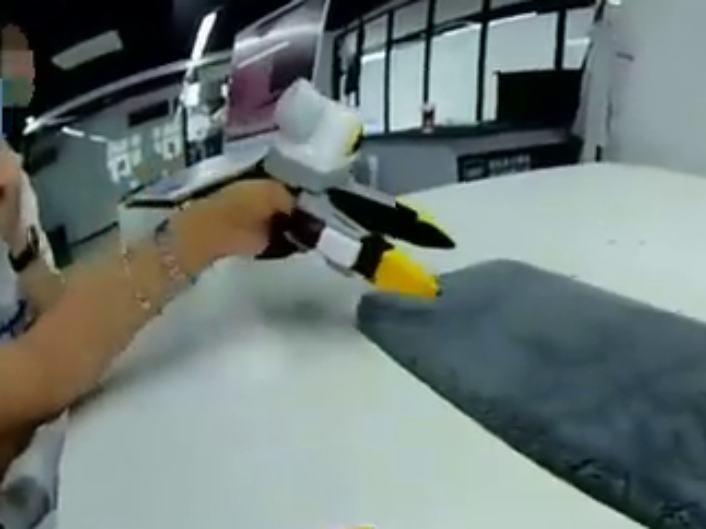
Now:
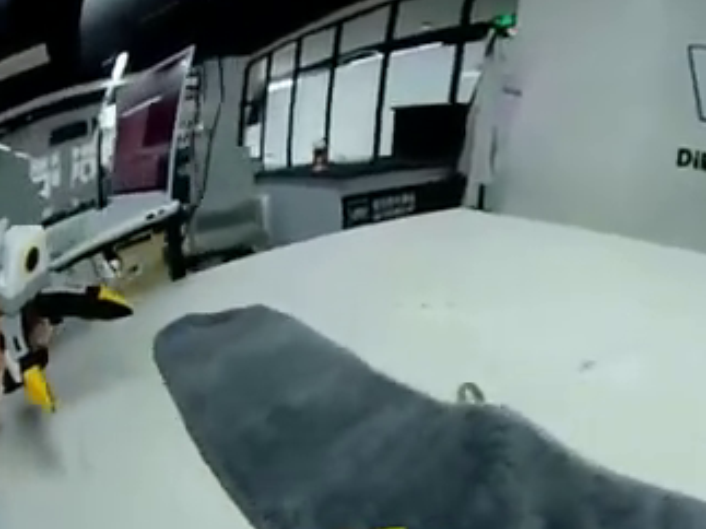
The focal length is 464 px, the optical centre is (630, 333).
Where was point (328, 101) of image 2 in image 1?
[426, 70]
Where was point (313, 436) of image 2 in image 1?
[569, 358]
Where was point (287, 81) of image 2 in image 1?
[380, 53]
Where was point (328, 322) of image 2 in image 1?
[522, 255]
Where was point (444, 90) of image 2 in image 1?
[549, 57]
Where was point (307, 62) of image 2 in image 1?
[400, 33]
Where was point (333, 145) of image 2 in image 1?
[438, 109]
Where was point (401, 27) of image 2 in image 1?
out of view
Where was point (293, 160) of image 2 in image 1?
[392, 127]
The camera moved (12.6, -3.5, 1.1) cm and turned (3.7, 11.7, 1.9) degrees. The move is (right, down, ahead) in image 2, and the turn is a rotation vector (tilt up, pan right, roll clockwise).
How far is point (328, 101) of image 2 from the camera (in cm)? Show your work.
In image 1: (426, 70)
Lens distortion: too large to triangulate
Depth by eye ≈ 385.2 cm
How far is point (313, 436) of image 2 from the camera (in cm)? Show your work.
In image 1: (569, 358)
Lens distortion: too large to triangulate
Depth by eye ≈ 26.1 cm
